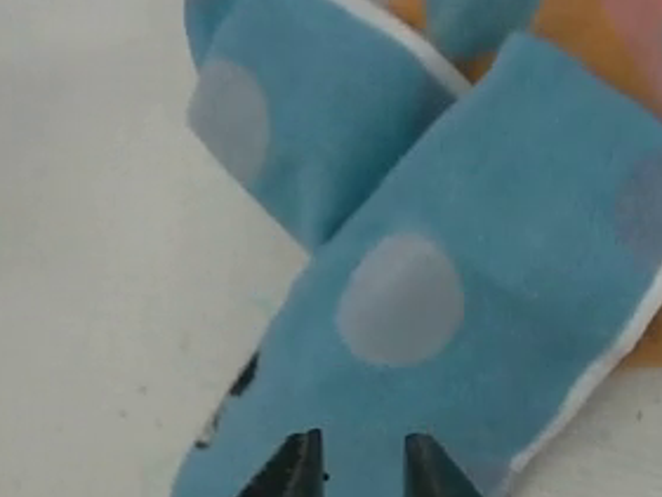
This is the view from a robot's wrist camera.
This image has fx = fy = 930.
Would you say the point at (x=27, y=180) sits under 63cm away from the camera?
Answer: Yes.
Say the depth of the point at (x=512, y=243). Give it in centimetres.
Answer: Approx. 27.0cm.
At what distance from the camera does the point at (x=649, y=415) appear (centimetres)?
Answer: Approx. 30.6cm.
Say which is nearer to the lens: the point at (x=222, y=293) or the point at (x=552, y=326).
Answer: The point at (x=552, y=326).
How far off is the point at (x=356, y=34) from whoever took this picture (centimetres)?
Answer: Approx. 30.7cm.
In this picture, how far from the camera is the point at (x=272, y=182) (centimetres)?
Answer: Approx. 32.0cm.
Could you work out the distance between the point at (x=27, y=180) and the point at (x=512, y=243) (centimetres)?
Answer: Approx. 23.7cm.
